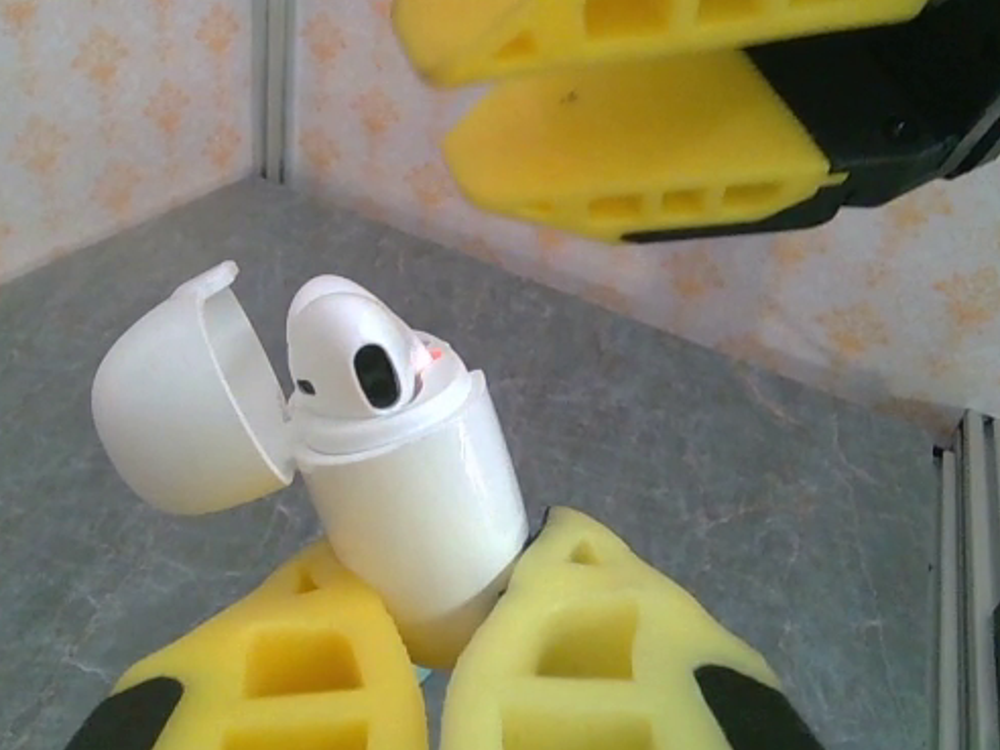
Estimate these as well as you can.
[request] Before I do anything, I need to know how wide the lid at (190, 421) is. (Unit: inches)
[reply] roughly 0.6 in
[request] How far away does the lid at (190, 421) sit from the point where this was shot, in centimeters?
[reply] roughly 6.8 cm
